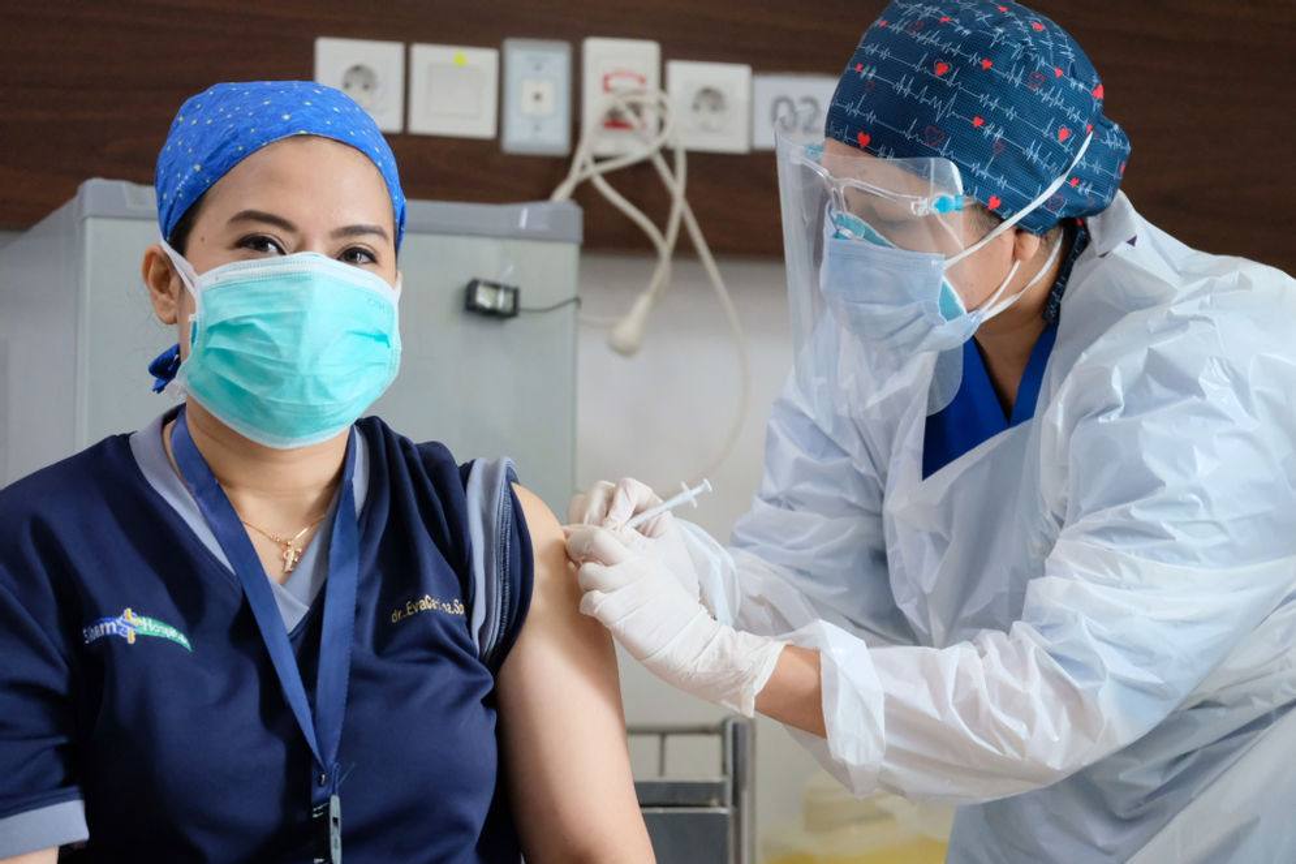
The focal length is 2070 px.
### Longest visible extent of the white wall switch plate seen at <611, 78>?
0.12 m

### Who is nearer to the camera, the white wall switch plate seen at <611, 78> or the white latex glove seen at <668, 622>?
The white latex glove

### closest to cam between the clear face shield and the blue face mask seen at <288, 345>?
The blue face mask

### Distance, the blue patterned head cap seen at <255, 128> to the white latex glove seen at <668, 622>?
0.43 m

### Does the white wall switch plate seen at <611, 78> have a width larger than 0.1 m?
Nope

